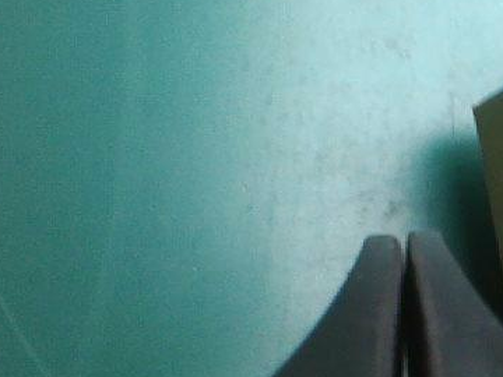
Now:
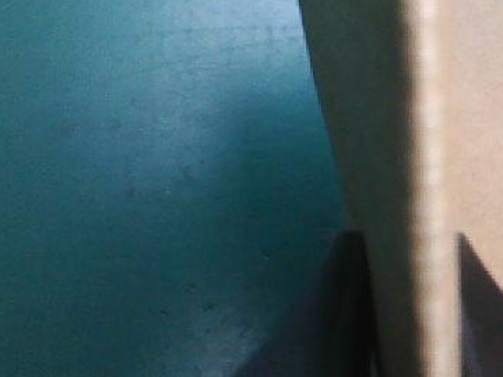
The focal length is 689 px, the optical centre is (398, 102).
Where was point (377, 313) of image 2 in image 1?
on the gripper
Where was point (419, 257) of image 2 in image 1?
moved
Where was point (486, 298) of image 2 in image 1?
on the gripper
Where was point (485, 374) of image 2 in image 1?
on the gripper
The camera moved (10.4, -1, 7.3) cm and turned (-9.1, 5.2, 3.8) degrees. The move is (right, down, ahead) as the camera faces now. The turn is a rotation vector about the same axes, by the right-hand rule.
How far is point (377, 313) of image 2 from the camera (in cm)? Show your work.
Same point in image 1: it moves with the camera, so can't triangulate
Depth ≈ 9.4 cm
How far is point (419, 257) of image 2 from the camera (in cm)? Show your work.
Same point in image 1: it moved, so can't triangulate
Depth ≈ 7.0 cm
